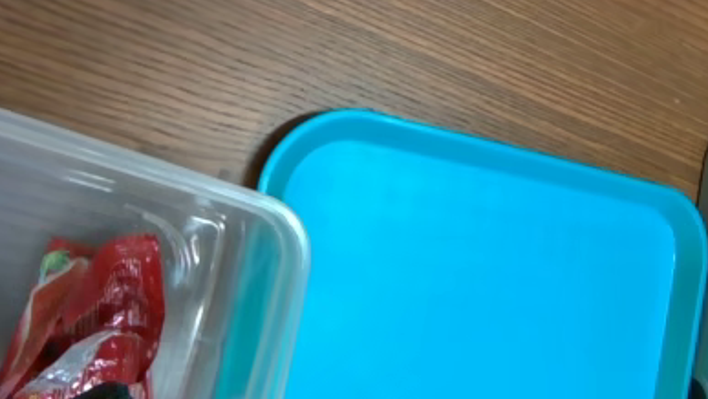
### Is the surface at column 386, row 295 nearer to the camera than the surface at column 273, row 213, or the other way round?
The surface at column 273, row 213

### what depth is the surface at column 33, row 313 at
9.4 inches

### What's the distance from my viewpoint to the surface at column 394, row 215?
12.4 inches

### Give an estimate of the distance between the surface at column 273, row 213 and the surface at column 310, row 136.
4.3 inches

